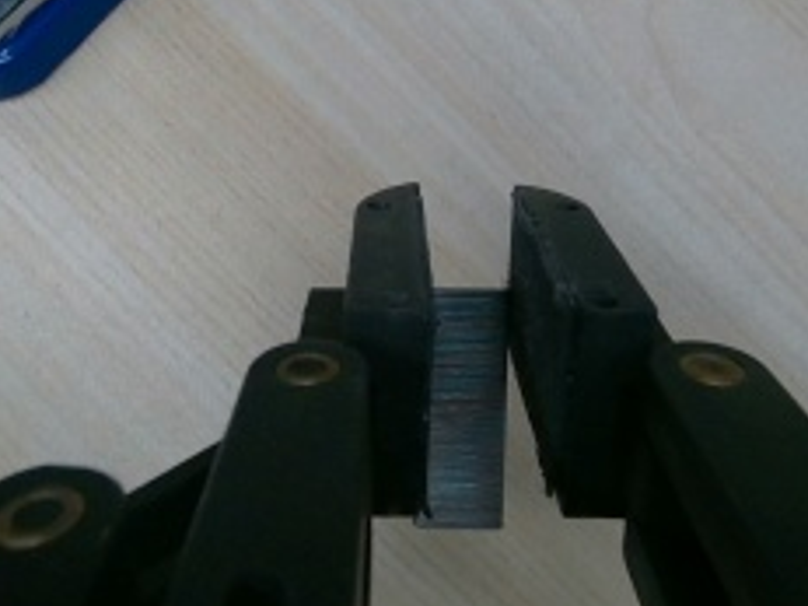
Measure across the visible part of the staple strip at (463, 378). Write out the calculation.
Actual size ≈ 3.0 cm
Opposite edges: (457, 528), (468, 287)
Size in pixels = √((468 − 457)² + (528 − 287)²) = 241 px
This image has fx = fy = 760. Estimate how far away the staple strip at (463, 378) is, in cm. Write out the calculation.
Depth = focal length × actual size ÷ size in pixels = 760 × 3.0 ÷ 241 = 9.5 cm
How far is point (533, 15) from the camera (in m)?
0.146
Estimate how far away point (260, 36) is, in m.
0.145
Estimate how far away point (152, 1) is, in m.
0.146
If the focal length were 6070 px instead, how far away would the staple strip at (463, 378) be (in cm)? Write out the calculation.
Depth = focal length × actual size ÷ size in pixels = 6070 × 3.0 ÷ 241 = 75.6 cm
